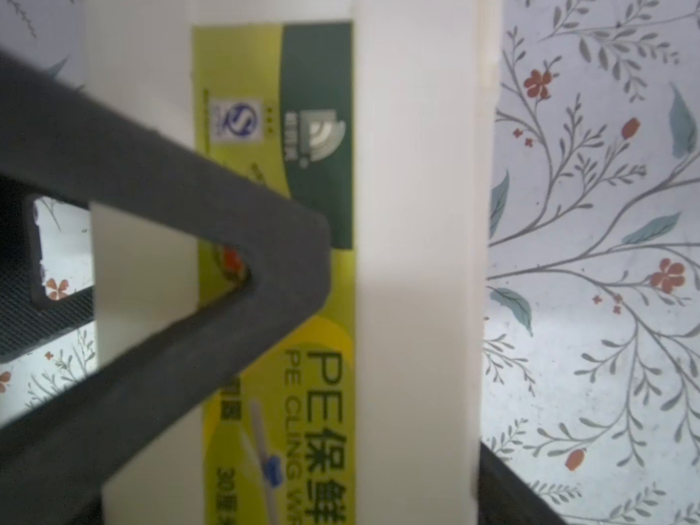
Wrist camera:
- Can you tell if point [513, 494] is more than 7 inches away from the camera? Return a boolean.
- False
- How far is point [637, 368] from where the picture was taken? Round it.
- Approx. 7 inches
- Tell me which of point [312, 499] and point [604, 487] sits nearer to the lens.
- Point [312, 499]
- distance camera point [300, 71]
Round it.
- Approx. 2 inches
